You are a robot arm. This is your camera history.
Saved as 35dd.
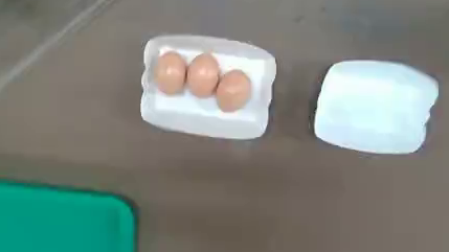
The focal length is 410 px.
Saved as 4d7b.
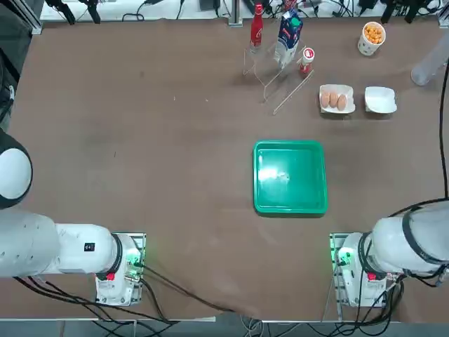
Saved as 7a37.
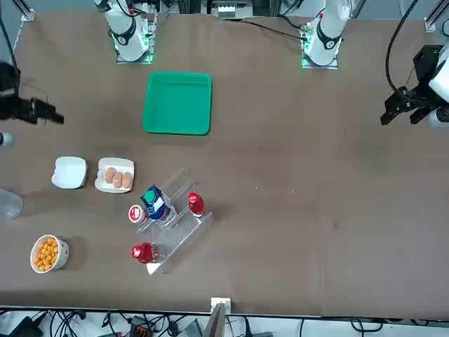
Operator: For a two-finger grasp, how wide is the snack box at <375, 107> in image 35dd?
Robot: 15.7 centimetres
